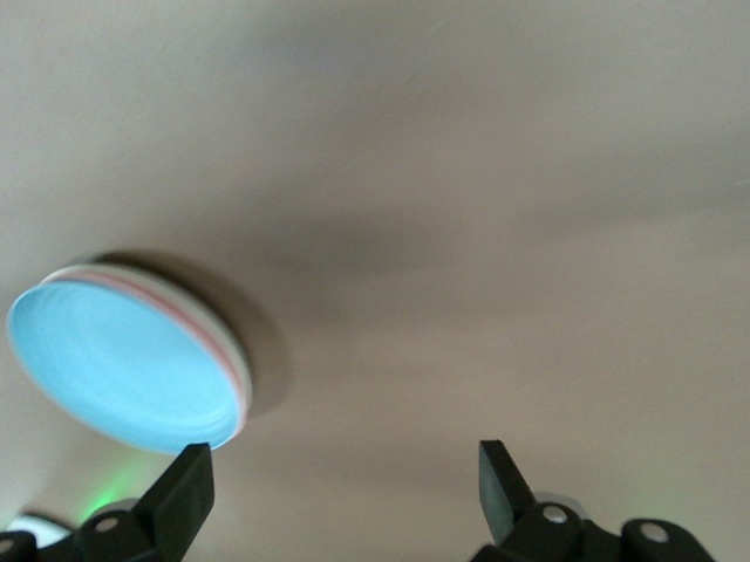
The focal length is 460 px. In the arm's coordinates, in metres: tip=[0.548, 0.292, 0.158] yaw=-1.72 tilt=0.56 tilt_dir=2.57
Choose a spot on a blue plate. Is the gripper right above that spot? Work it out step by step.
Blue plate: at (106, 354)
Where the gripper would land: (419, 236)
Error right in the picture ≈ -0.278 m
Error up in the picture ≈ -0.145 m
Picture right, in the arm's axes = (cos(yaw), sin(yaw)) = (cos(-1.72), sin(-1.72)) = (-0.149, -0.989)
Picture up, in the arm's axes = (-sin(yaw), cos(yaw)) = (0.989, -0.149)
Move = error right × picture right + error up × picture up = -0.278 × (-0.149, -0.989) + (-0.145) × (0.989, -0.149) = (-0.102, 0.297) m
Target = tip + move = (0.548, 0.292) + (-0.102, 0.297) = (0.446, 0.589) m
Length of the move = √((-0.102)² + 0.297²) = 0.314 m
Lined up (within 0.02 m)? 0.314 ≥ 0.02, so no
